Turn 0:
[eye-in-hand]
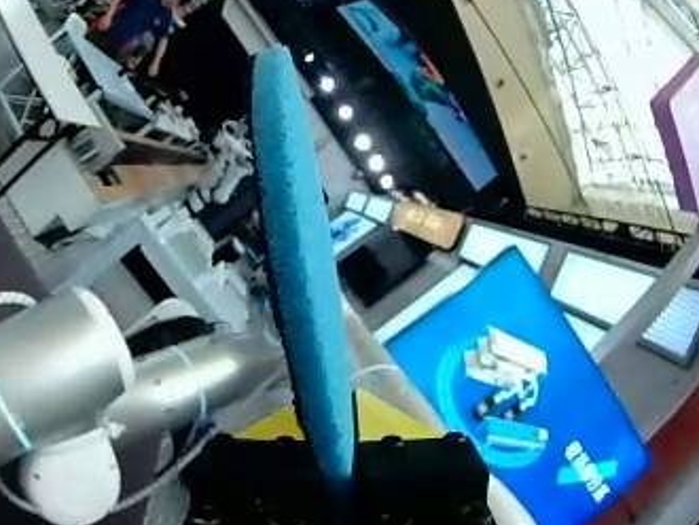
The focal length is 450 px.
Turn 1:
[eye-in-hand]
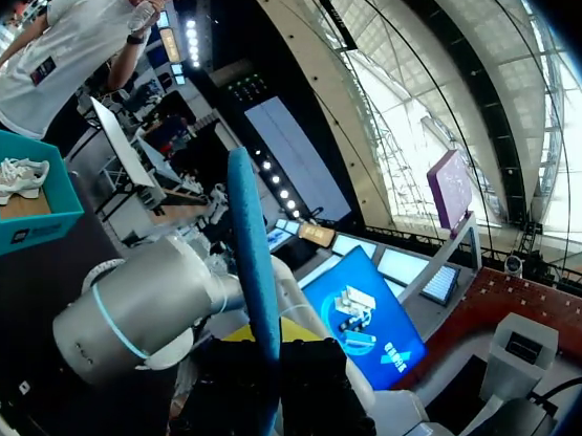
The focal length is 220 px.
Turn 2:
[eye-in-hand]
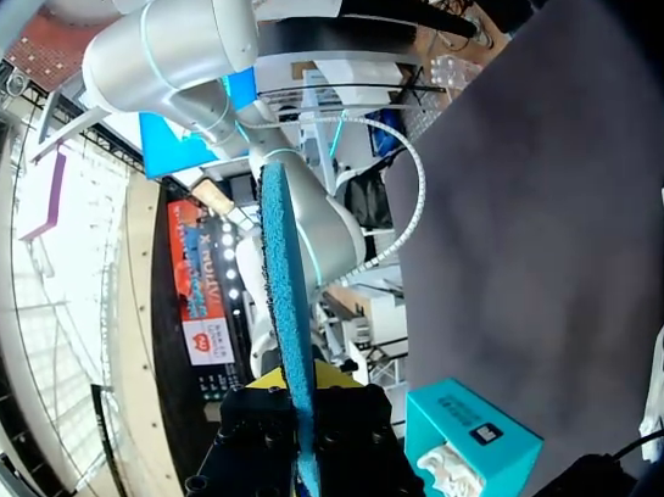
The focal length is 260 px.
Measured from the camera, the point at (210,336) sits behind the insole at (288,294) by 546 cm.
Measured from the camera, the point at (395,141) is 207 cm away.
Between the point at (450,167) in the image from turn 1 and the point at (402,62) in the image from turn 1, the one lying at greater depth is the point at (402,62) in the image from turn 1.
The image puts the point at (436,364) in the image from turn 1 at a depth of 145 cm.
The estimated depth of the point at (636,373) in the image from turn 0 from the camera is 232 cm.
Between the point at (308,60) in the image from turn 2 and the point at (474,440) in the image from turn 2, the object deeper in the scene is the point at (308,60) in the image from turn 2.
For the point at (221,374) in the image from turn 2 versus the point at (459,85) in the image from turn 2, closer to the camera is the point at (459,85) in the image from turn 2.
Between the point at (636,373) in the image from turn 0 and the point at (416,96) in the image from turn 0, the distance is 489 cm.
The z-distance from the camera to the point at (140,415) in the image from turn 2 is 313 cm.
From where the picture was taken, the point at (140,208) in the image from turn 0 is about 318 cm away.
